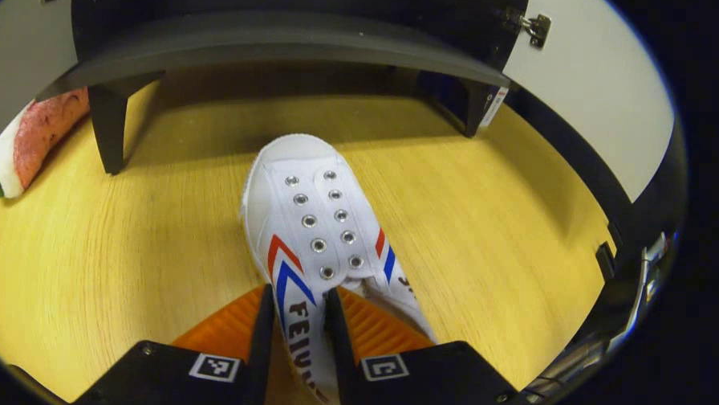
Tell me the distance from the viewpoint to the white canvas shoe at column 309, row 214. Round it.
The depth is 6 in.
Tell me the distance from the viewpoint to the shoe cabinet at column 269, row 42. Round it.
The depth is 4 in.
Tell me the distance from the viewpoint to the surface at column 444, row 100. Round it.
The depth is 15 in.
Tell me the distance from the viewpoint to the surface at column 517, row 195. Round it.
The depth is 12 in.
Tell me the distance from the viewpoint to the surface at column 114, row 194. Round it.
The depth is 6 in.
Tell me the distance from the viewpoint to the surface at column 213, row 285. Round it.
The depth is 6 in.
